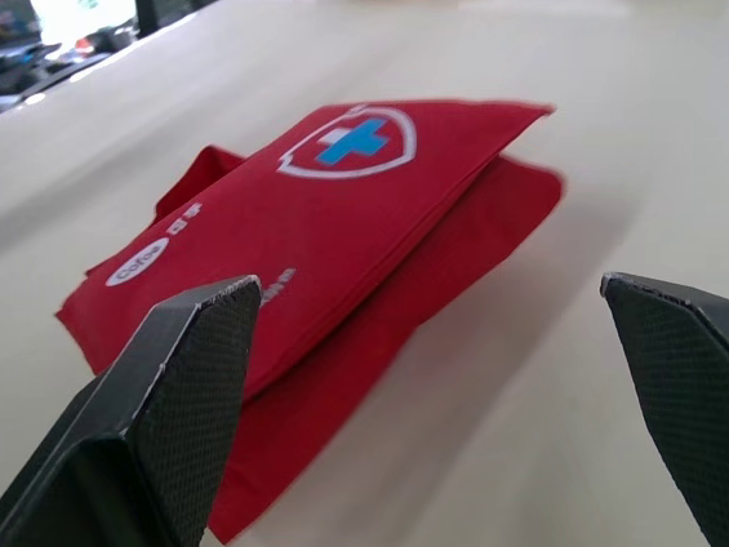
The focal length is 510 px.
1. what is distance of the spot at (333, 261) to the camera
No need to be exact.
around 161 mm
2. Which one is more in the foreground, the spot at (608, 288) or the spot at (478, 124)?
the spot at (608, 288)
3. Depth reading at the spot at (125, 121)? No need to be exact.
around 468 mm
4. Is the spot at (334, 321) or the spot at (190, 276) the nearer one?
the spot at (334, 321)
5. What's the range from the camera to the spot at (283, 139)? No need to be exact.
around 235 mm
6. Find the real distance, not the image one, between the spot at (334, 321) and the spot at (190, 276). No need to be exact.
around 68 mm
